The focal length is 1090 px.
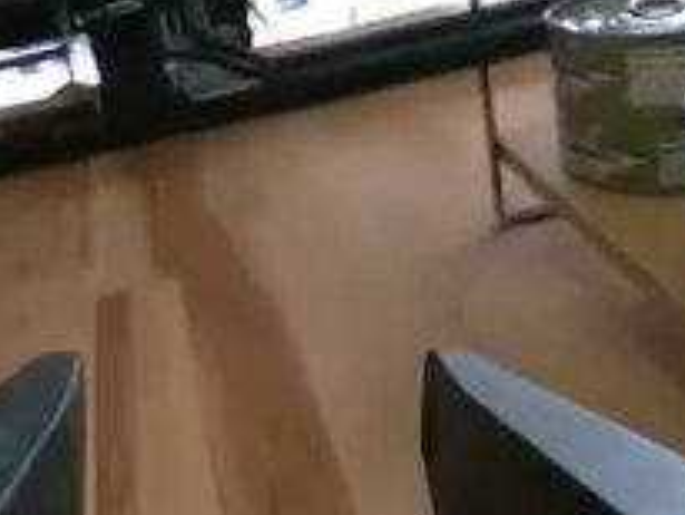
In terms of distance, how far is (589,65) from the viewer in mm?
432

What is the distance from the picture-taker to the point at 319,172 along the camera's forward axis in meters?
0.65

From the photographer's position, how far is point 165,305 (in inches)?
20.45

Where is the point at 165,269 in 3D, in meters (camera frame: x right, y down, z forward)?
(-0.093, 0.006, 0.554)

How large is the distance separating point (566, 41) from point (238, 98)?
0.35m

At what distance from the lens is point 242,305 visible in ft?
1.67

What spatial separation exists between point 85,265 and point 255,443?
0.20m

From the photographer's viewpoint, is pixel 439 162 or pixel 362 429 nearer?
pixel 362 429

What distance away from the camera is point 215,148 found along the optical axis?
0.71 meters

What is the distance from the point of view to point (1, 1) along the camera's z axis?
104.0 cm

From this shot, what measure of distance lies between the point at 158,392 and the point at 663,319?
0.20 m

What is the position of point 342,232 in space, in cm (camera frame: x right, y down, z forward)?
(-0.2, -1.3, 56.5)

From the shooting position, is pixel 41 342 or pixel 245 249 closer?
pixel 41 342

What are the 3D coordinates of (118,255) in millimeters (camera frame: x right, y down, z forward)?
(-123, -1, 580)

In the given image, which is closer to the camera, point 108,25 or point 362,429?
point 362,429

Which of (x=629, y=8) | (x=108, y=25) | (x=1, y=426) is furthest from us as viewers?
(x=108, y=25)

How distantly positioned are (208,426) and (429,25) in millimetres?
465

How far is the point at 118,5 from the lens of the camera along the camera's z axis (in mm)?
691

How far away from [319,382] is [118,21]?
1.201 feet

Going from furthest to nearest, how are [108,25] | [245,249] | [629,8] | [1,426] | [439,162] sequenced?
[108,25], [439,162], [245,249], [629,8], [1,426]

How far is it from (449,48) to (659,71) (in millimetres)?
364

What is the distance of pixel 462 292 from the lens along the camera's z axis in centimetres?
49.1

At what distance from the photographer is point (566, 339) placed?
44.7 cm
